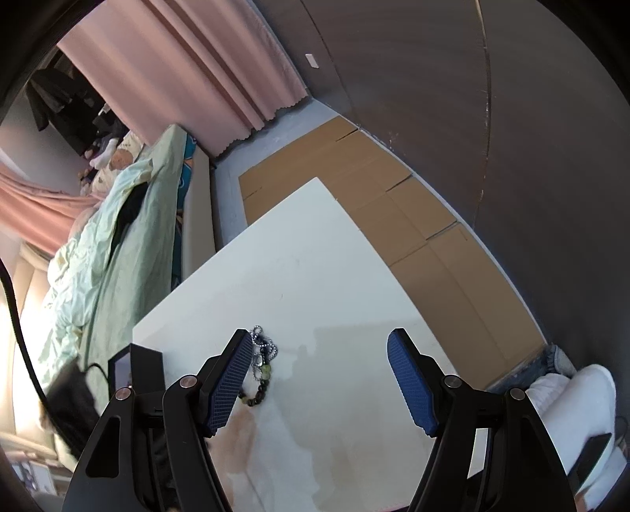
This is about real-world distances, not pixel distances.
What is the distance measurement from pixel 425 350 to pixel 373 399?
5.7 centimetres

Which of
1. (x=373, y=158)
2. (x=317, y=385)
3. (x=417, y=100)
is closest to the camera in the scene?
(x=317, y=385)

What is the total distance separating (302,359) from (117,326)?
49.1cm

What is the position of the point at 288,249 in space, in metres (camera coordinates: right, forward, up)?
(-0.033, 0.274, 0.025)

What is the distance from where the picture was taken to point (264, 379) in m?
0.220

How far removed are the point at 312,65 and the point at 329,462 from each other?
1427 mm

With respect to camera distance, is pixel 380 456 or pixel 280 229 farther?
pixel 280 229

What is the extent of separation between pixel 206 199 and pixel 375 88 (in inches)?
35.19

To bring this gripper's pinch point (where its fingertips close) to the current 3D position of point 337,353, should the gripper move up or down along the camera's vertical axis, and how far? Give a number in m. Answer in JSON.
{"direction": "down", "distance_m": 0.035}

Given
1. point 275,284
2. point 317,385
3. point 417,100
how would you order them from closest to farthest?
point 317,385 → point 275,284 → point 417,100

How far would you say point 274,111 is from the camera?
1.334 m

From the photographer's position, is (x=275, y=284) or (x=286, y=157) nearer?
(x=275, y=284)

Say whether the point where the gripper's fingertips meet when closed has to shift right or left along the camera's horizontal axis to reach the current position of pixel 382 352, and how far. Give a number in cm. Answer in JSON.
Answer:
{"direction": "right", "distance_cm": 5.1}

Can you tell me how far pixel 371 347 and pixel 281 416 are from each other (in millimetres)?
107

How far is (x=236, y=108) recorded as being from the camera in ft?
3.928

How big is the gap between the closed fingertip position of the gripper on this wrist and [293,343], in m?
0.103

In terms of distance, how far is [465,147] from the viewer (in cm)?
42.7

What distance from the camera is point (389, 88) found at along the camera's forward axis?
54.7cm

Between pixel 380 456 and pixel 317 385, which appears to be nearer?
pixel 380 456

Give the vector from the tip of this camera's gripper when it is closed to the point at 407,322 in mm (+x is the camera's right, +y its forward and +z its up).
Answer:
(71, 56, -6)

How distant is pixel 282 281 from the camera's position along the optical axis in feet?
0.855

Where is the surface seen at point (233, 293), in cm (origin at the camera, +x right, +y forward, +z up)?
(-10.4, 28.5, -2.7)

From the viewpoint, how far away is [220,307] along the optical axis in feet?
0.934

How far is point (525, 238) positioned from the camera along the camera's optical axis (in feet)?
1.241

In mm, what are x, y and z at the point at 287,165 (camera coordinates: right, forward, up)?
(-151, 1111, 519)

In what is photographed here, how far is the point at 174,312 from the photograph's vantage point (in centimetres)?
32.4

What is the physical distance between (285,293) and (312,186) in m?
0.143
